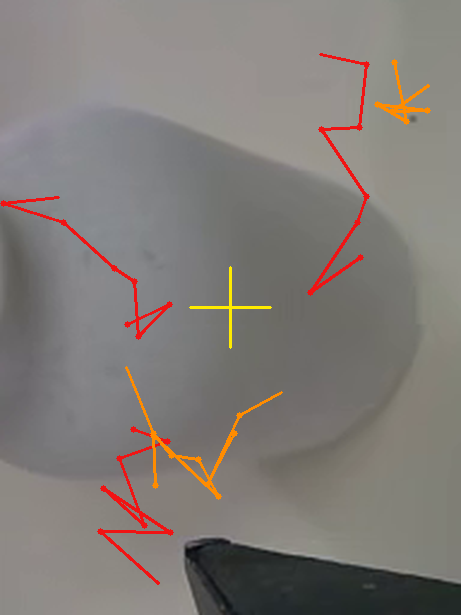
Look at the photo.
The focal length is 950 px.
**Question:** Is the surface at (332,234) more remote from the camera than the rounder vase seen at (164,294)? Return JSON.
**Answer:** {"estimate": true}

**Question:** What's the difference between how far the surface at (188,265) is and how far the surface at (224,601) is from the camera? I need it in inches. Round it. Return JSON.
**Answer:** {"estimate_in": 3}

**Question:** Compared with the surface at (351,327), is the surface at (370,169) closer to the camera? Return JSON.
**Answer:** {"estimate": false}

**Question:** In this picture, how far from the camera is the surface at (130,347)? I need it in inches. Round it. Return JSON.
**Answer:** {"estimate_in": 6}

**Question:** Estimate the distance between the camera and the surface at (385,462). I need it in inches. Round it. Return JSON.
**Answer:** {"estimate_in": 10}

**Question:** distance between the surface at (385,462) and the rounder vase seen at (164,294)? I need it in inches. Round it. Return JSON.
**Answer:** {"estimate_in": 4}

